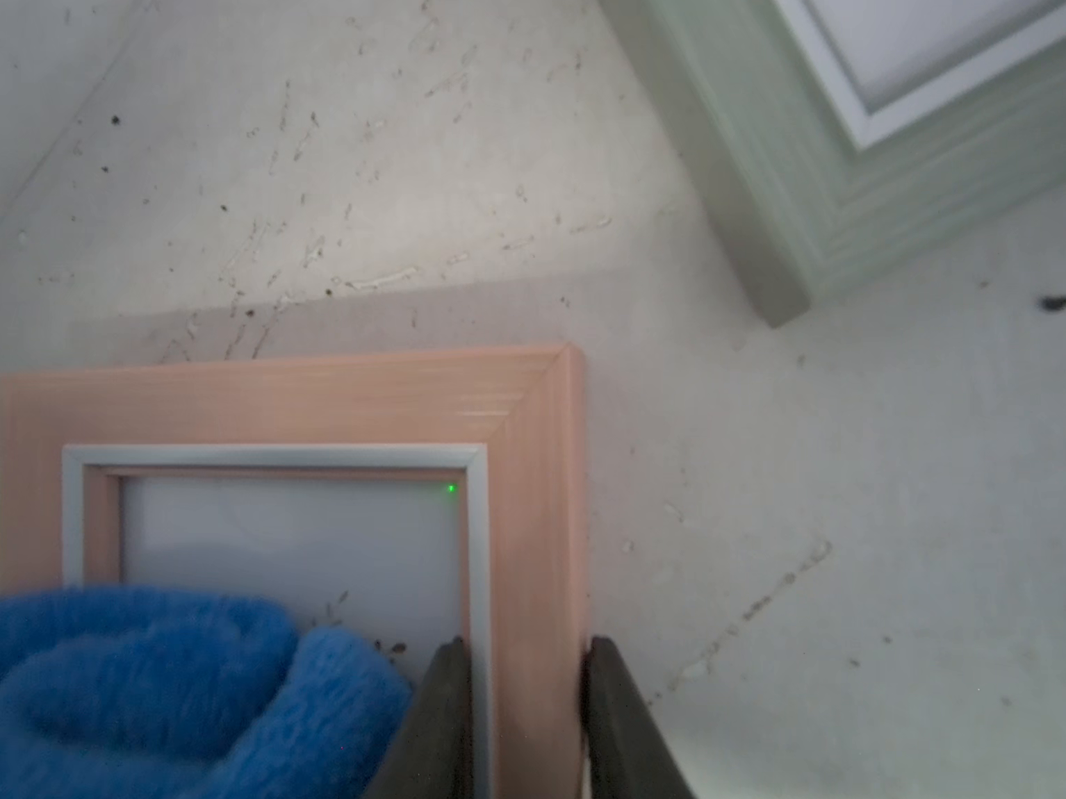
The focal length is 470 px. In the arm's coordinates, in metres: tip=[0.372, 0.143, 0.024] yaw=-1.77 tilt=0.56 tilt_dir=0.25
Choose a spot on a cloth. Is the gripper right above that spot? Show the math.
Cloth: at (113, 679)
Where the gripper would land: (524, 672)
Gap right in the image: about -0.071 m
Gap up in the image: about 0.002 m
Image right, in the arm's axes = (cos(yaw), sin(yaw)) = (cos(-1.77), sin(-1.77)) = (-0.198, -0.980)
Image up, in the arm's axes = (-sin(yaw), cos(yaw)) = (0.980, -0.198)
Move = gap right * image right + gap up * image up = -0.071 * (-0.198, -0.980) + 0.002 * (0.980, -0.198) = (0.016, 0.069) m
New position = tip + move = (0.372, 0.143) + (0.016, 0.069) = (0.388, 0.212) m
Distance to move = sqrt(0.016^2 + 0.069^2) = 0.071 m
Lined up (within 0.02 m)? 0.071 >= 0.02, so no
